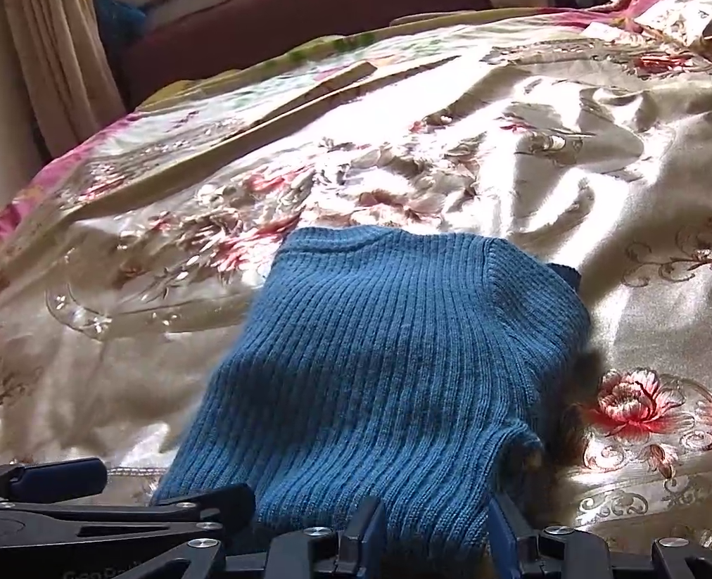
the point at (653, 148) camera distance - 40 cm
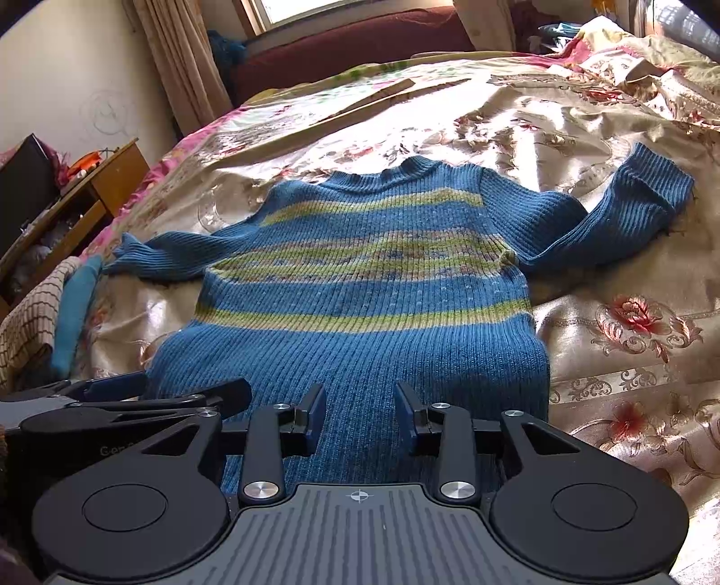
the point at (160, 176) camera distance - 89 cm
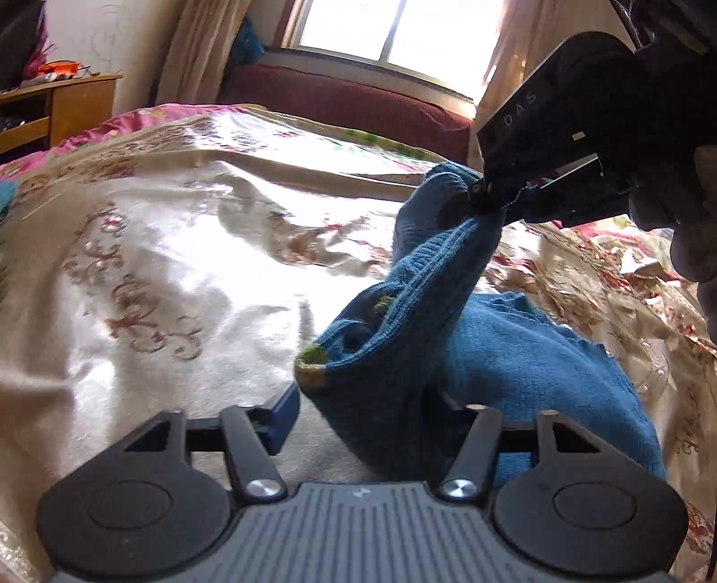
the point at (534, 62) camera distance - 147 cm
